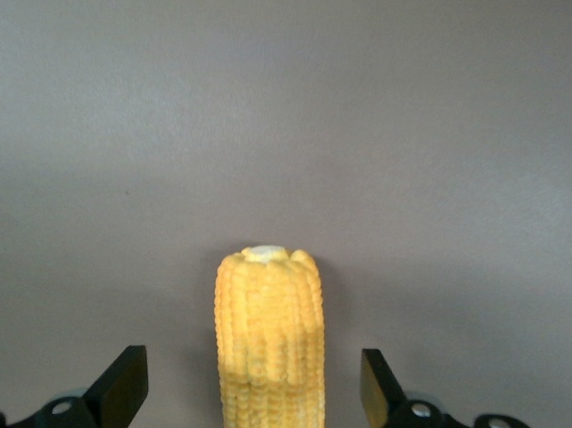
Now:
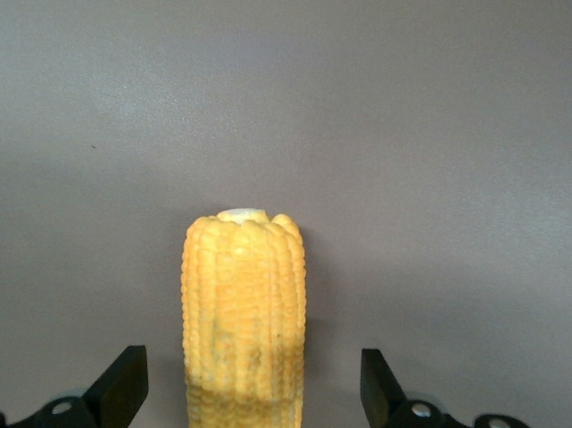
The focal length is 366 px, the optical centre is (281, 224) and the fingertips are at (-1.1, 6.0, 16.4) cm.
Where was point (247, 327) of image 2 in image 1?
[276, 353]
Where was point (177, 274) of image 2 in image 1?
[210, 303]
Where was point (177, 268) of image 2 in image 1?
[210, 296]
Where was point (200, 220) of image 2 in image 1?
[229, 259]
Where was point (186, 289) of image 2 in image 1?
[220, 321]
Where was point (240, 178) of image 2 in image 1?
[259, 214]
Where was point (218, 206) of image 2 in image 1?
[241, 241]
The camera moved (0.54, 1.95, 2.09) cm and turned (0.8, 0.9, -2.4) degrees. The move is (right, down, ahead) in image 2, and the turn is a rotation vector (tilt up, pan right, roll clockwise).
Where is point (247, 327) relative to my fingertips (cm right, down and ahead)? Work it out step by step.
Match in image 1: (276, 353)
Lens distortion: small
Corrected for the turn = (276, 353) rotated by (-0.8, -0.9, 2.4) degrees = (265, 358)
Shift in y = 358 - 327 = 31 px
Pixels from centre = 358 - 224 = 134 px
Depth = (focal length * move down - pixels from centre * move ahead) / shift = (366 * 1.95 - 134 * 2.09) / 31 = (713.7 - 280.06) / 31 = 433.64 / 31 = 14.0 cm
Right of the camera = (x - centre x) * depth / focal length = (247 - 281) * 14.0 / 366 = -1.3 cm
Down from the camera = (y - centre y) * depth / focal length = (327 - 224) * 14.0 / 366 = 3.9 cm
From the fingertips = (right, down, depth) - fingertips = (-1.3, 3.9, 14.0) - (-1.1, 6.0, 16.4) = (-0.2, -2.1, -2.4) cm
Between the fingers? no
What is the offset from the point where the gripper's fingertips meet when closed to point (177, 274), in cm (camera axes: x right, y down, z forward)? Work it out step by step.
Match in image 1: (210, 303)
Lens distortion: small
Corrected for the turn = (210, 303) rotated by (-0.8, -0.9, 2.4) degrees = (200, 305)
Shift in y = 305 - 274 = 31 px
Pixels from centre = 305 - 224 = 81 px
Depth = (focal length * move down - pixels from centre * move ahead) / shift = (366 * 1.95 - 81 * 2.09) / 31 = (713.7 - 169.29) / 31 = 544.41 / 31 = 17.6 cm
Right of the camera = (x - centre x) * depth / focal length = (177 - 281) * 17.6 / 366 = -5.0 cm
Down from the camera = (y - centre y) * depth / focal length = (274 - 224) * 17.6 / 366 = 2.4 cm
From the fingertips = (right, down, depth) - fingertips = (-5.0, 2.4, 17.6) - (-1.1, 6.0, 16.4) = (-3.9, -3.6, 1.2) cm
Between the fingers? no
